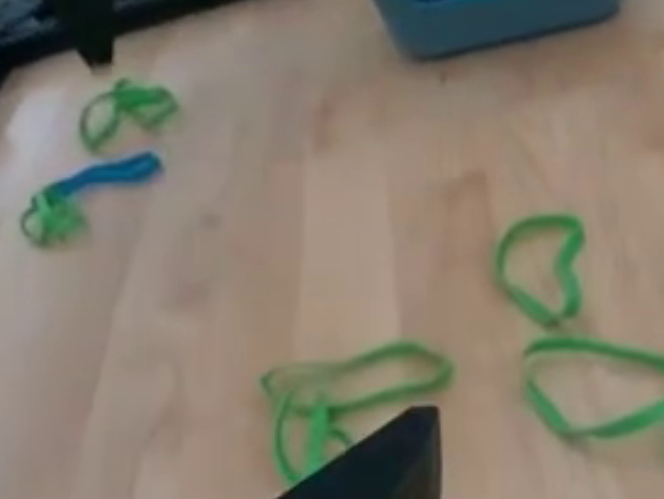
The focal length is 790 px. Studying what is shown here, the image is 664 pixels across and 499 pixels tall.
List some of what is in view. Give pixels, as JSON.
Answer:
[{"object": "green bands", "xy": [351, 393]}]

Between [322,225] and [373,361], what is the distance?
0.325 ft

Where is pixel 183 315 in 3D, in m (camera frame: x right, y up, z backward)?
(-0.066, -0.031, -0.390)

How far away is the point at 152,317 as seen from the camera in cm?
39.7

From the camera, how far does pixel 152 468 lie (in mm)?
328

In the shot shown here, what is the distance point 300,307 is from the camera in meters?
0.364

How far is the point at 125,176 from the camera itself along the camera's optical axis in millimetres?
498

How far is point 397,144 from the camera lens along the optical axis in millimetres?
427

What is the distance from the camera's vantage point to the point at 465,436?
0.914 ft

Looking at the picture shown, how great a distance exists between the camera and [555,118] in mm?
395

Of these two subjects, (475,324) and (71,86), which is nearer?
(475,324)

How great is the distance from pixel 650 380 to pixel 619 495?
0.153 feet

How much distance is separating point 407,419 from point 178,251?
0.342 metres

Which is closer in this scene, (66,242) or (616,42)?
(616,42)

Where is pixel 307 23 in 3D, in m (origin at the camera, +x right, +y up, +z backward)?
(-0.013, 0.154, -0.572)

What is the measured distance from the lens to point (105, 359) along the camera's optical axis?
38.8 centimetres

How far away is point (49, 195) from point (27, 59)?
22.9 centimetres
